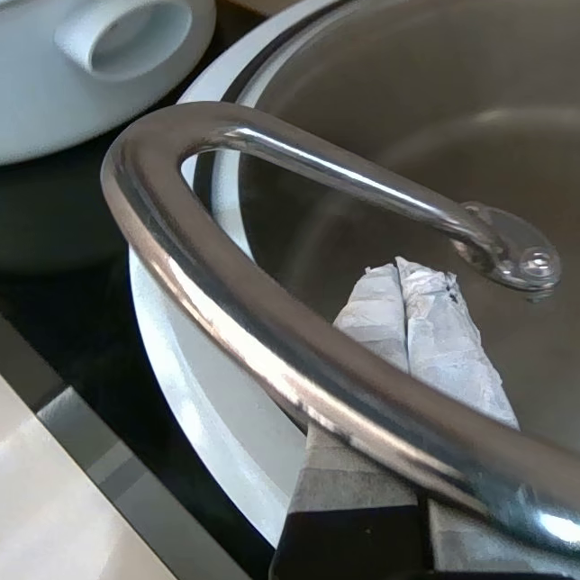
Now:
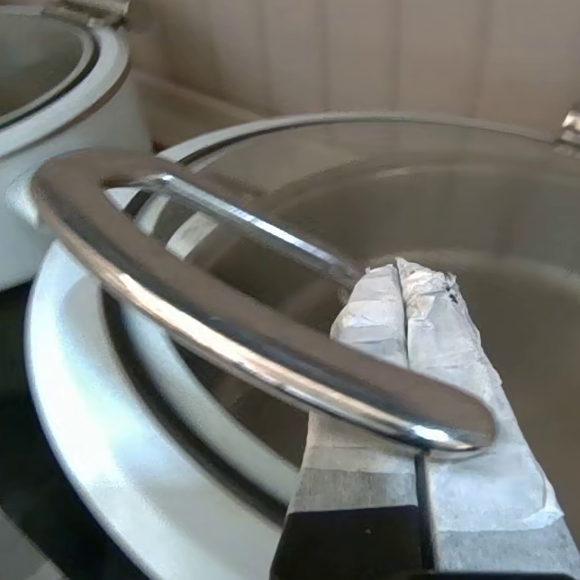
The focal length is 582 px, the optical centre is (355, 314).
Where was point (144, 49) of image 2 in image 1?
out of view
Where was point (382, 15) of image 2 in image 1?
out of view
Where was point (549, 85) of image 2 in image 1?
out of view
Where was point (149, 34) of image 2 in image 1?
out of view
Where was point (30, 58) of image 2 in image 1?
out of view
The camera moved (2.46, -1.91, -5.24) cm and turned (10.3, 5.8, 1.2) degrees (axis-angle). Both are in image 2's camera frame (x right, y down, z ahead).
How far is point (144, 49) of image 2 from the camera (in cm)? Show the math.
In image 1: out of view, so can't triangulate
Depth ≈ 67.5 cm
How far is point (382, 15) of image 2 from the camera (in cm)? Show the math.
In image 1: out of view, so can't triangulate
Depth ≈ 47.1 cm
